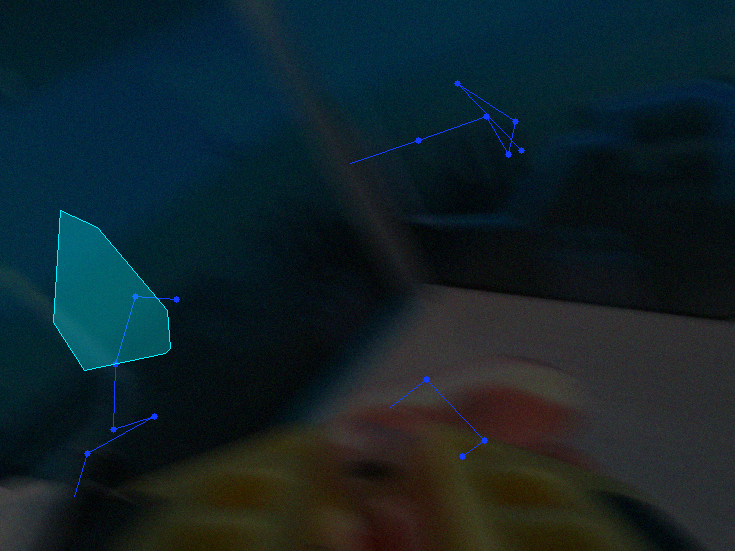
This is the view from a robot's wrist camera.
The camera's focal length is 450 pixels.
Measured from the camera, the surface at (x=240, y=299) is 73.2cm away.
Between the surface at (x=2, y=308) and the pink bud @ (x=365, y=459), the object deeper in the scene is the surface at (x=2, y=308).
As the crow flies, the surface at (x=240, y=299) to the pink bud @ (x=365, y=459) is 68.2cm.
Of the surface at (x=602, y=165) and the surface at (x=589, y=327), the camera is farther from the surface at (x=589, y=327).
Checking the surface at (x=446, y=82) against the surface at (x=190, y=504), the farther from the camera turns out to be the surface at (x=446, y=82).
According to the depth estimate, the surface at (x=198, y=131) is 67.1cm from the camera.
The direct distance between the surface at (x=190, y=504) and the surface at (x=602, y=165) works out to 57.0cm.
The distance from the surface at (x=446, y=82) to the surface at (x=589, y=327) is 39.1cm.
